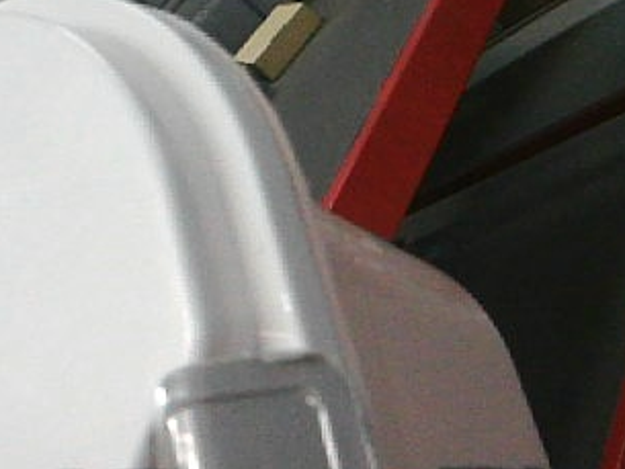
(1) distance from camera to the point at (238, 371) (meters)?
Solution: 0.108 meters.
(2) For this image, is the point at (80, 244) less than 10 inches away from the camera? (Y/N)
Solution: Y.
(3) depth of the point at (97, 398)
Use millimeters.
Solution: 123 millimeters.
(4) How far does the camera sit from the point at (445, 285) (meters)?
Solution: 0.201 meters.
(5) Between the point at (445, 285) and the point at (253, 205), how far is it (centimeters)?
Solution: 8.3 centimeters.
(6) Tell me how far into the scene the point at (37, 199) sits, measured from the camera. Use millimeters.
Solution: 141 millimeters.
